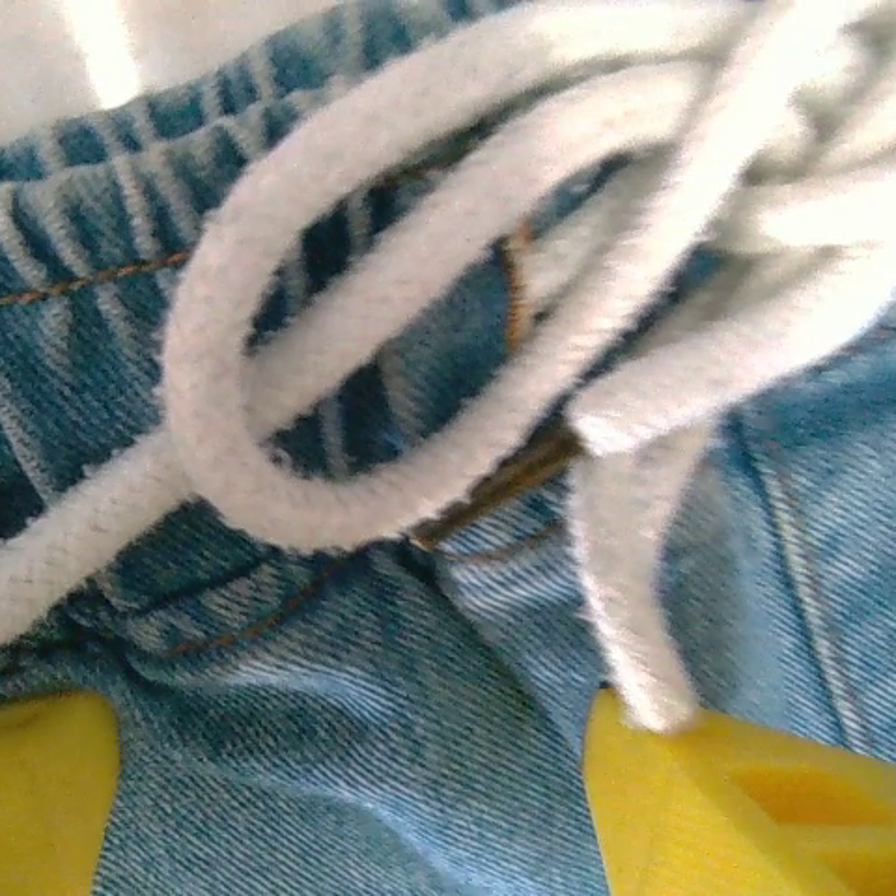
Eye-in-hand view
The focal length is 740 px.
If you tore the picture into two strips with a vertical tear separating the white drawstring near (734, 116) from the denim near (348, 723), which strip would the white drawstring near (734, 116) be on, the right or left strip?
right
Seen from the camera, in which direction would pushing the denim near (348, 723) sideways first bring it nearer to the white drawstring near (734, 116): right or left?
right
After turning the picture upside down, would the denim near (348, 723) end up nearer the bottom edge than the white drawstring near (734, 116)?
no
